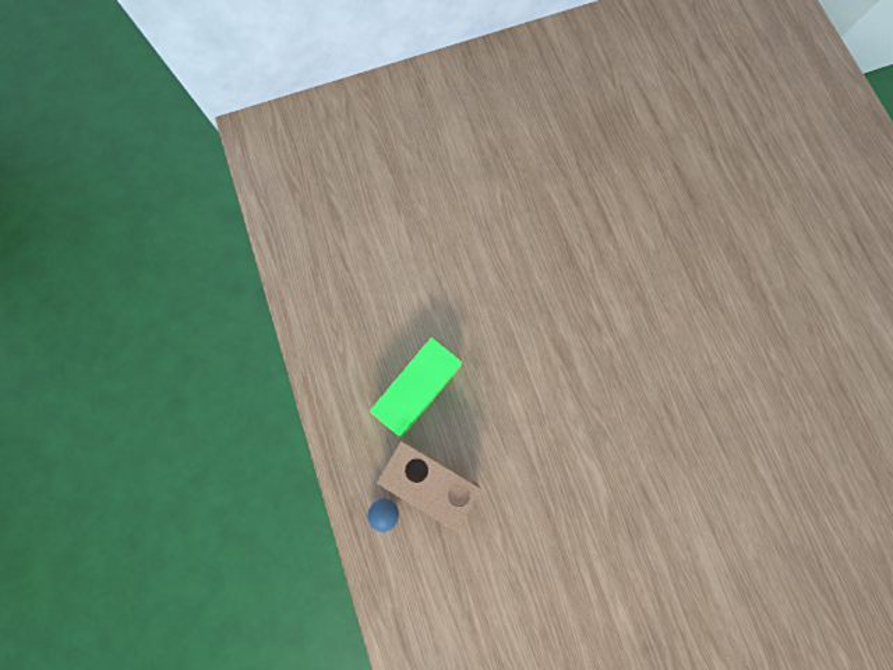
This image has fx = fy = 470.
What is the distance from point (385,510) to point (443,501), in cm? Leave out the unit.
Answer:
8
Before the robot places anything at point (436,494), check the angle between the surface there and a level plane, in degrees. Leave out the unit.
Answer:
0
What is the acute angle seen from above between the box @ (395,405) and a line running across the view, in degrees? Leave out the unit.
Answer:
51
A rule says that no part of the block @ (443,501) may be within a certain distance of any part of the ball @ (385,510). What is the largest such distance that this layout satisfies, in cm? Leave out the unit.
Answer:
2
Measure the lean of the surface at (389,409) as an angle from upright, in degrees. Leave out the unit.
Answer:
90
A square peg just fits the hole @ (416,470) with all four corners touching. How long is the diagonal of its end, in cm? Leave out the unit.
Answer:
3
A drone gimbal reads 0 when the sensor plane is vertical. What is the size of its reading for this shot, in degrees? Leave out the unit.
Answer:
78
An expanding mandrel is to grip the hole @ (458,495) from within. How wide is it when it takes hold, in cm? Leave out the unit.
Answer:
3
